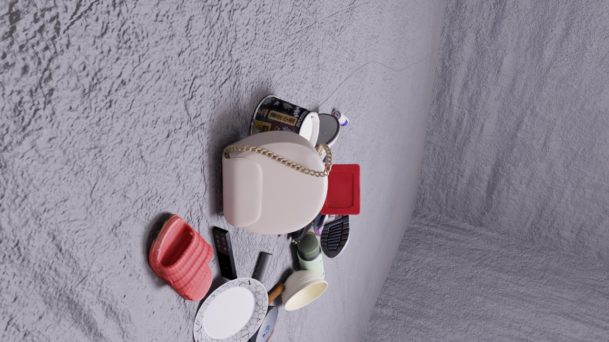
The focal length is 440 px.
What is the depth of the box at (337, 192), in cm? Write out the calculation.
Edges: (340, 164), (340, 214)
Physical span parallel to the image plane ≈ 15.3 cm
Span in the image = 214 − 164 = 50 px
Distance from the camera = focal length × physical span / span in the image = 440 × 15.3 / 50 = 134.6 cm
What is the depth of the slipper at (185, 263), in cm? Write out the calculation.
Edges: (156, 236), (211, 284)
Physical span parallel to the image plane ≈ 13.5 cm
Span in the image = √((211 − 156)² + (284 − 236)²) = 73 px
Distance from the camera = focal length × physical span / span in the image = 440 × 13.5 / 73 = 81.4 cm
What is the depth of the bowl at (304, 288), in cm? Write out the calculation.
Edges: (284, 285), (327, 285)
Physical span parallel to the image plane ≈ 13.4 cm
Span in the image = 327 − 284 = 43 px
Distance from the camera = focal length × physical span / span in the image = 440 × 13.4 / 43 = 137.1 cm
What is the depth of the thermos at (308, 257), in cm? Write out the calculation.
Edges: (310, 231), (320, 275)
Physical span parallel to the image plane ≈ 14.5 cm
Span in the image = √((320 − 310)² + (275 − 231)²) = 45 px
Distance from the camera = focal length × physical span / span in the image = 440 × 14.5 / 45 = 141.8 cm
